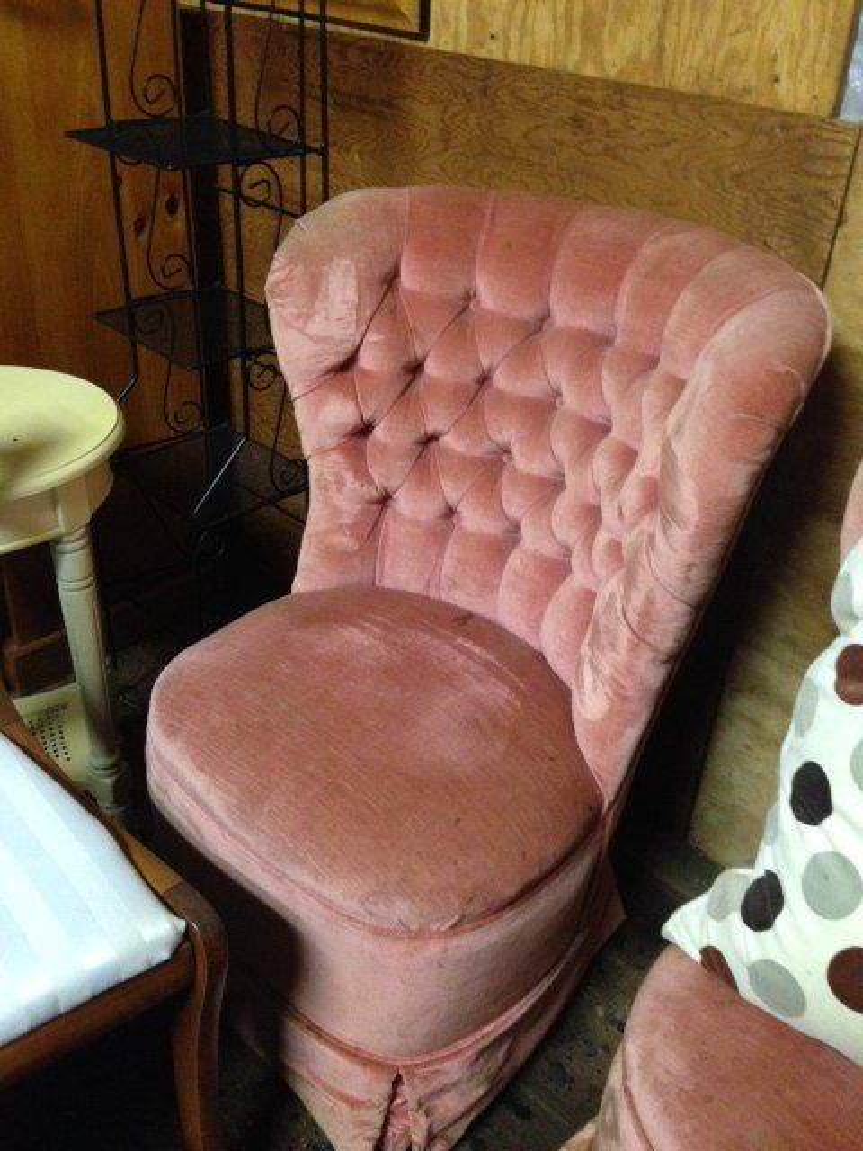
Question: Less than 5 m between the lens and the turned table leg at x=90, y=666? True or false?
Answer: true

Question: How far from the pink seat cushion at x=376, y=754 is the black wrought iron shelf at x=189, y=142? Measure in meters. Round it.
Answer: 0.9 m

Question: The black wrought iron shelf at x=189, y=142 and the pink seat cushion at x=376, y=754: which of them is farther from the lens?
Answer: the black wrought iron shelf

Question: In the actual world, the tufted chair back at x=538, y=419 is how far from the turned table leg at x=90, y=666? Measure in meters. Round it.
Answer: 0.6 m

